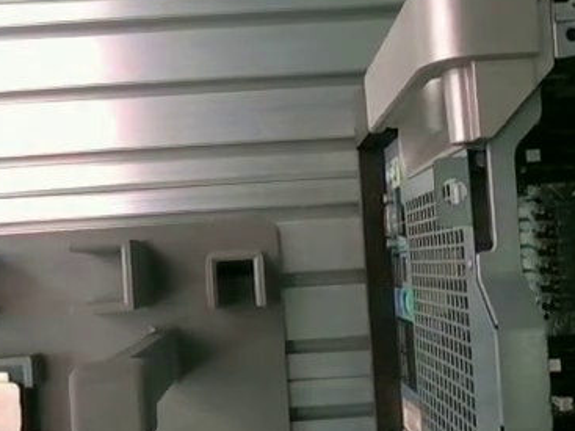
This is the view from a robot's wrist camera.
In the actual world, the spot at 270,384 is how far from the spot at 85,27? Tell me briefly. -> Around 241 mm, point to point.
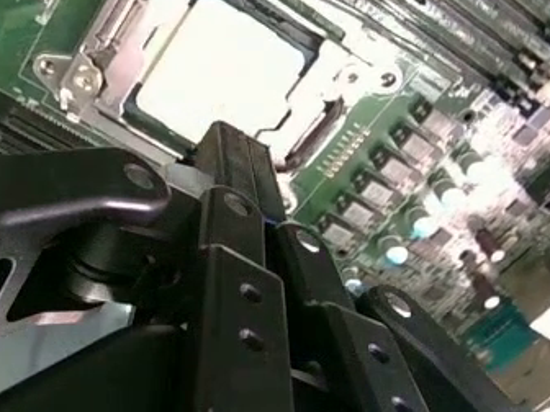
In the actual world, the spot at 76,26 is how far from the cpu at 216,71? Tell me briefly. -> Around 46 mm, point to point.
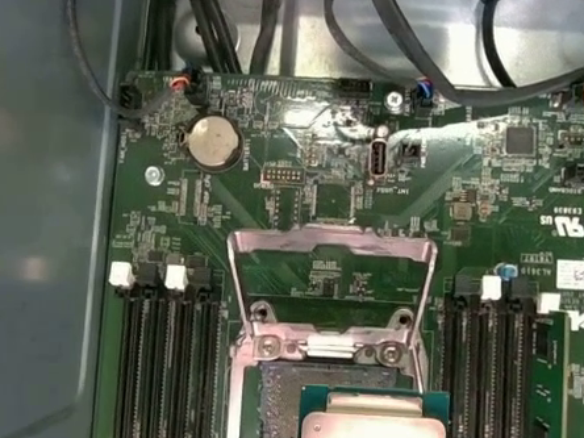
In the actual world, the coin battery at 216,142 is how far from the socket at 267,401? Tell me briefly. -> Around 102 mm, point to point.
